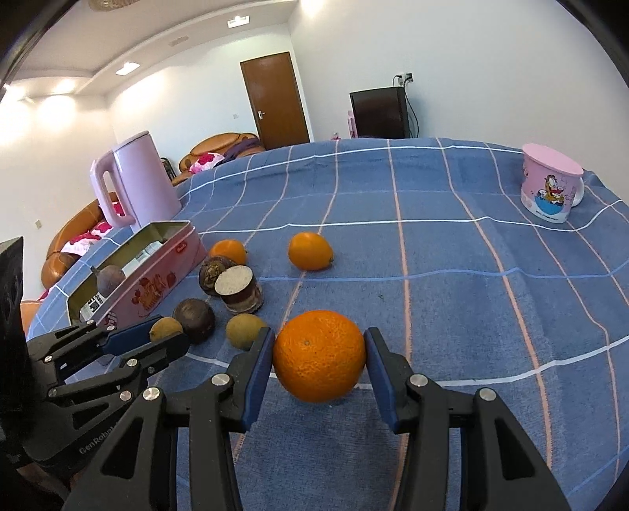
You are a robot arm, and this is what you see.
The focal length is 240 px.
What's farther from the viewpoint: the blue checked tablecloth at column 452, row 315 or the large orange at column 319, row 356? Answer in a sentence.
The blue checked tablecloth lies farther out.
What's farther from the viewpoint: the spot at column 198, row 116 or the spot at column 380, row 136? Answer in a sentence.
The spot at column 198, row 116 lies farther out.
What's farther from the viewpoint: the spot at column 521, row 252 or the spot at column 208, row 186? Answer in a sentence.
The spot at column 208, row 186 lies farther out.
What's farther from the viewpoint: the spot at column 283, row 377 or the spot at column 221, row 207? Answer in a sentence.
The spot at column 221, row 207 lies farther out.
